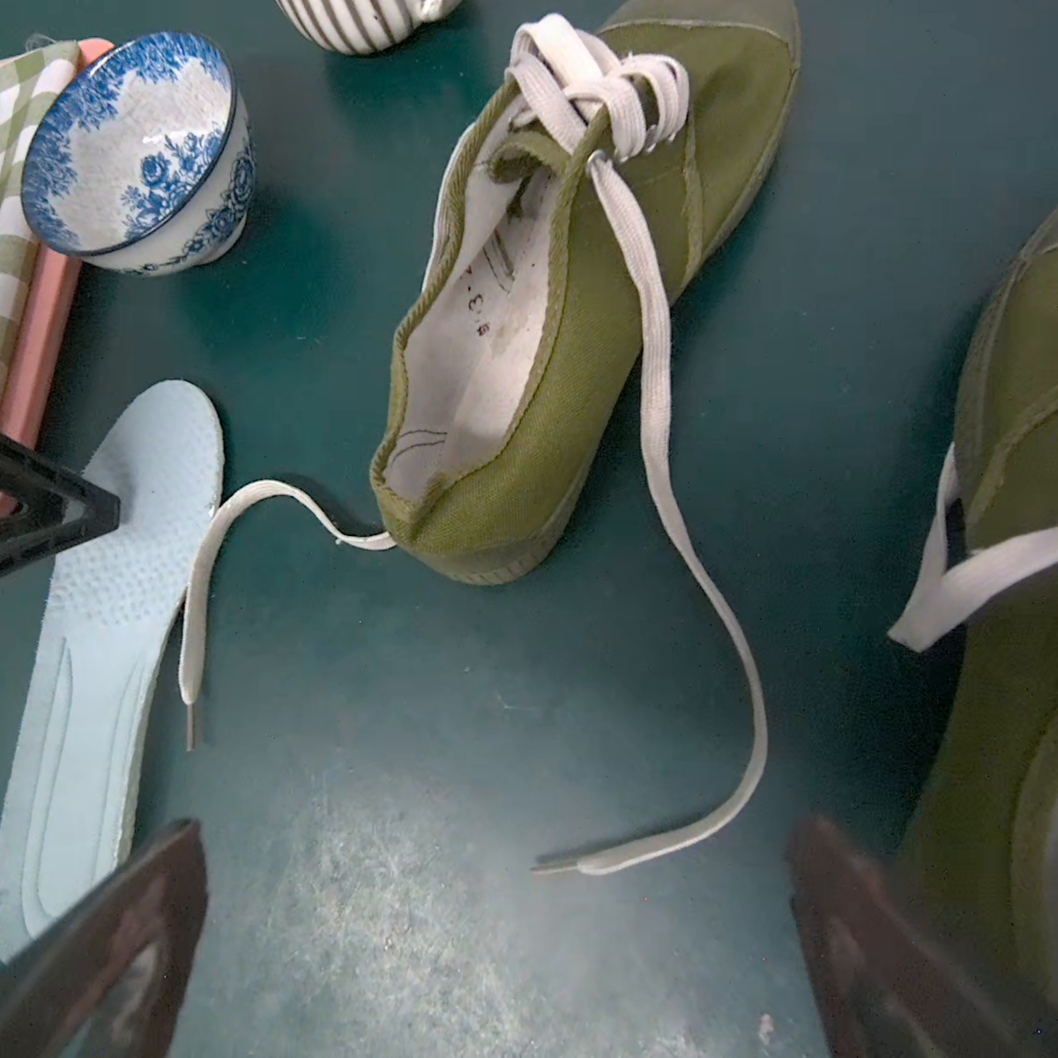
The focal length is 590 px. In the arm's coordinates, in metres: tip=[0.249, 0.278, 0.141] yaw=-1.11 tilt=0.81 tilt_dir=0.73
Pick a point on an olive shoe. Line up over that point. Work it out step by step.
Olive shoe: pixel (568, 303)
Going straight down, the gripper lands at: (577, 784)
Offset right in the image ≈ 0.009 m
Offset up in the image ≈ 0.145 m
Image right, in the arm's axes = (cos(yaw), sin(yaw)) = (cos(-1.11), sin(-1.11)) = (0.445, -0.896)
Image up, in the arm's axes = (-sin(yaw), cos(yaw)) = (0.896, 0.445)
Move = offset right × image right + offset up × image up = 0.009 × (0.445, -0.896) + 0.145 × (0.896, 0.445) = (0.134, 0.056) m
New position = tip + move = (0.249, 0.278) + (0.134, 0.056) = (0.383, 0.334) m
Distance to move = √(0.134² + 0.056²) = 0.145 m
Lined up before the move (within 0.02 m)? 0.145 ≥ 0.02, so no
